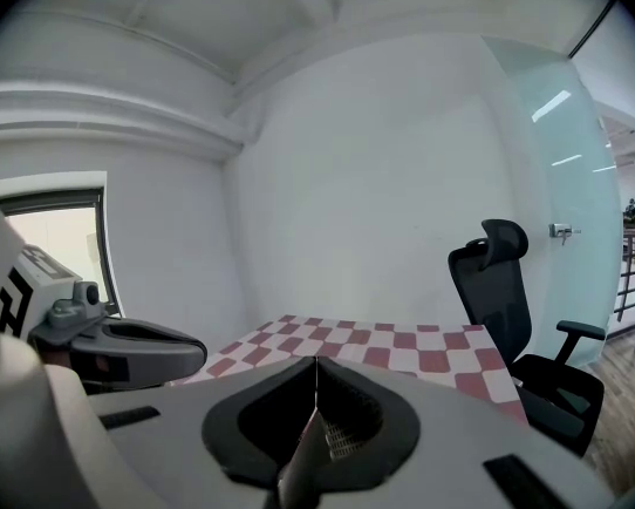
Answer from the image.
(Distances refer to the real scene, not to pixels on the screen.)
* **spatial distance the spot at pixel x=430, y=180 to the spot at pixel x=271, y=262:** 126.9 cm
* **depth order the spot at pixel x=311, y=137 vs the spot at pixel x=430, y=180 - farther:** the spot at pixel x=311, y=137
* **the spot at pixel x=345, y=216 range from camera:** 113.2 cm
